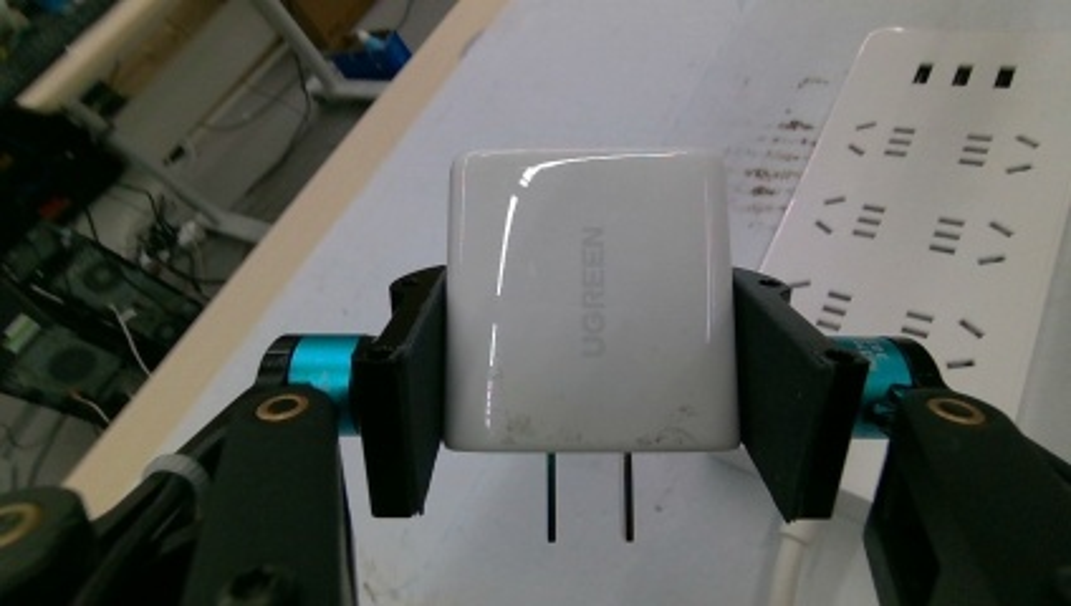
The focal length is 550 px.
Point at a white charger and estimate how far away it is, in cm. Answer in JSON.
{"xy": [587, 304], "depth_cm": 8.1}
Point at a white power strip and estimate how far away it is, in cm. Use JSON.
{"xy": [938, 190], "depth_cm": 20.5}
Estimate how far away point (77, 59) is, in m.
1.045
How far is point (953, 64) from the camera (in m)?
0.230
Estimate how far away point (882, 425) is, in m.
0.070
